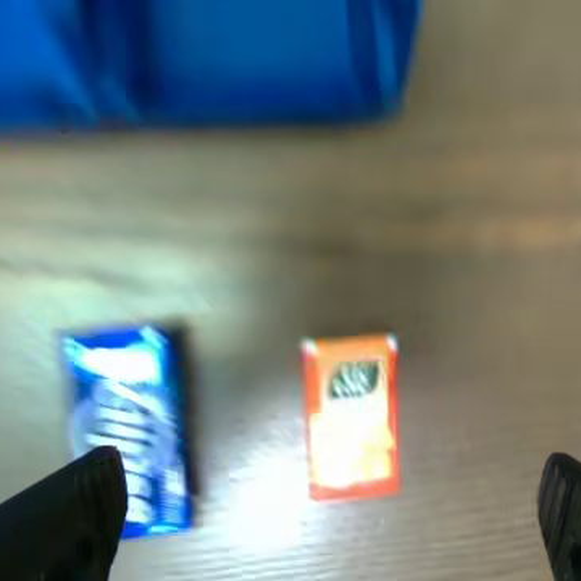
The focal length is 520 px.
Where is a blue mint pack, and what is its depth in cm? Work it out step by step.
Position in the image: (118, 360)
Edge pixels: (118, 330), (135, 536)
Apparent span = √((135 - 118)² + (536 - 330)²) = 207 px
Physical span ≈ 7.8 cm
Distance from the camera = focal length × physical span / apparent span = 520 × 7.8 / 207 = 19.6 cm
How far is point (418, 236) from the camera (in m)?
0.235
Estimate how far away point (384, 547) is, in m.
0.233
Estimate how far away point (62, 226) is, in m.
0.213
